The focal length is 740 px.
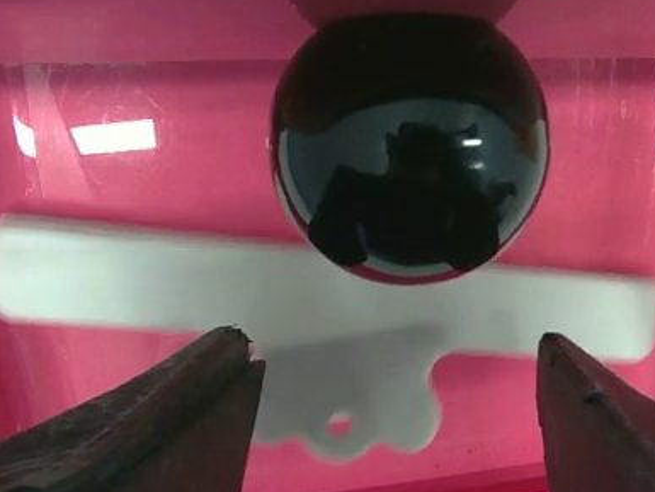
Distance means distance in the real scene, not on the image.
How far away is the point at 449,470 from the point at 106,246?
0.345 ft

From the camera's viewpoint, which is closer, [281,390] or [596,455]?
[596,455]

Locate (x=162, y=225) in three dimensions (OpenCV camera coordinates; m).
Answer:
(-0.037, -0.005, 0.176)

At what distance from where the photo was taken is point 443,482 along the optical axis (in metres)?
0.20

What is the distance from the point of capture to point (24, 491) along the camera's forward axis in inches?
2.77

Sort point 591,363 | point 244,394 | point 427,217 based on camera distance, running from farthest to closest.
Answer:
point 244,394 → point 591,363 → point 427,217

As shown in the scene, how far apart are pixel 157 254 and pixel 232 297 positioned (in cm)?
1.9

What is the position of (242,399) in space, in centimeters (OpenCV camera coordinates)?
(-1.6, 2.9, 14.2)

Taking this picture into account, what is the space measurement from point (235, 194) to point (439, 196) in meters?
0.10

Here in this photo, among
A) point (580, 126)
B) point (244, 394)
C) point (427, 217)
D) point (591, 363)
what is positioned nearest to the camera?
point (427, 217)

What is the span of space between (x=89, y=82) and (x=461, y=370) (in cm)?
11.1

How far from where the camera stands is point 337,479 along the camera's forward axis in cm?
19.4

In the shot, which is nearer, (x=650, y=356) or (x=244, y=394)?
(x=244, y=394)

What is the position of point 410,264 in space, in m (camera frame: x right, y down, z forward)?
(0.009, 0.002, 0.080)

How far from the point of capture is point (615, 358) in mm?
179

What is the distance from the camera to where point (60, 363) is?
18.5 centimetres

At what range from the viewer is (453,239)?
0.08 m

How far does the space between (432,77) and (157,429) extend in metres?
0.06

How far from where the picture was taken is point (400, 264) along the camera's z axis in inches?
3.17

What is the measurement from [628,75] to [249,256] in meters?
0.10

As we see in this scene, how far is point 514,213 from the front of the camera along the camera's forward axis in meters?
0.08

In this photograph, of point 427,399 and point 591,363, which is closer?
point 591,363

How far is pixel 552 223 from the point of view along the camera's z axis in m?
0.17
